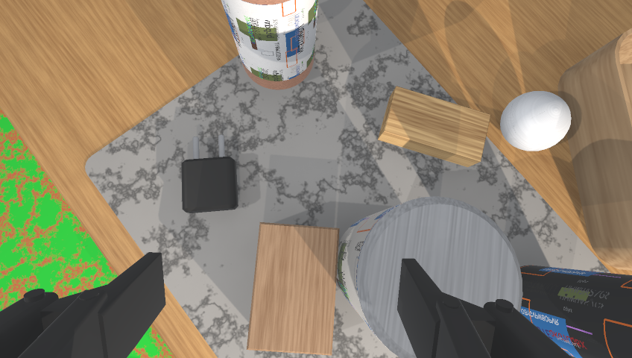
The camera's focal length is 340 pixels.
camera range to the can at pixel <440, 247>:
14.6 cm
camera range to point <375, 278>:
14.3 cm
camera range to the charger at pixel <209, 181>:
24.0 cm
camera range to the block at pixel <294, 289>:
20.4 cm
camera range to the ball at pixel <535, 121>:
23.5 cm
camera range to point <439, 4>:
29.6 cm
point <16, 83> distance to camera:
26.6 cm
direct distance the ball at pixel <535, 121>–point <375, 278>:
17.8 cm
